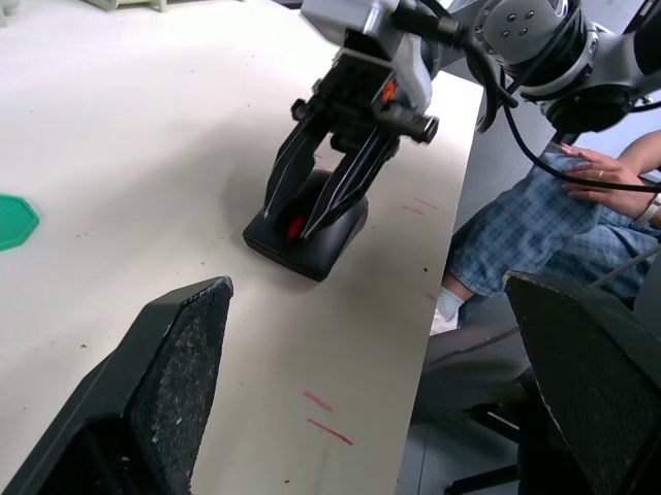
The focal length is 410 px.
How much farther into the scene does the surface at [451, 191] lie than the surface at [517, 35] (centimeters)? 11.1 cm
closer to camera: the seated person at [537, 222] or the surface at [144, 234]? The surface at [144, 234]
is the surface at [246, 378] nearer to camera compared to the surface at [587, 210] Yep
